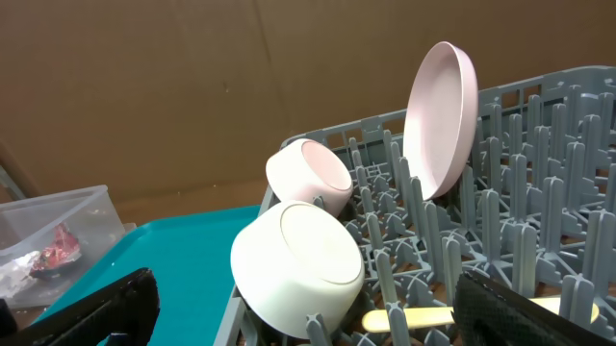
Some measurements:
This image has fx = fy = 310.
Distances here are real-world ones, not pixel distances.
How far off is point 123,128 from point 580,287?

Approximately 31.1 inches

Estimate depth: point 123,128.

Approximately 27.5 inches

nearer the camera? point 383,319 or point 177,179

Point 383,319

What is the depth value of point 413,284?

Approximately 11.2 inches

Guess how far point 580,287 is from the lens.

Approximately 7.6 inches

Which one's further back, point 404,88 or point 307,259?

Point 404,88

